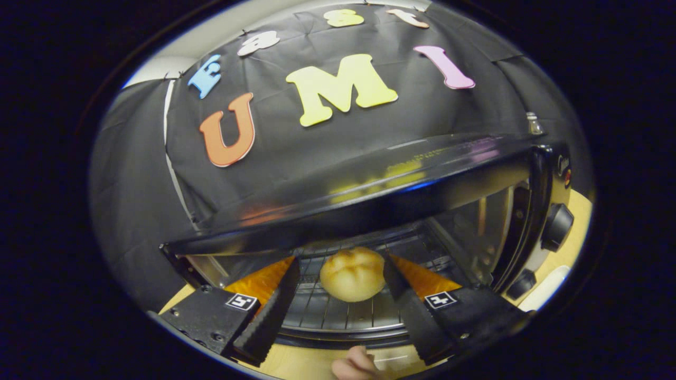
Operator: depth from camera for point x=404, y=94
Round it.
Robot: About 46 cm
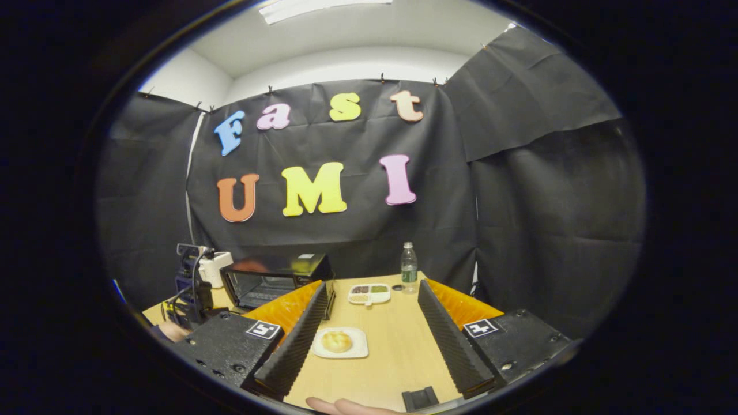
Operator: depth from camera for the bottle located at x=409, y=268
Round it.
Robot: About 61 cm
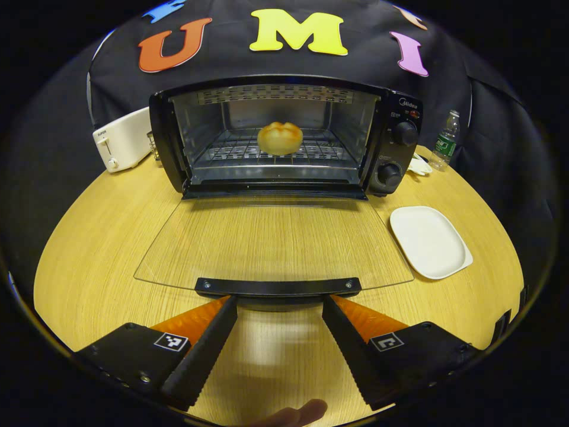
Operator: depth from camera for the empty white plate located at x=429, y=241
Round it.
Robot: About 19 cm
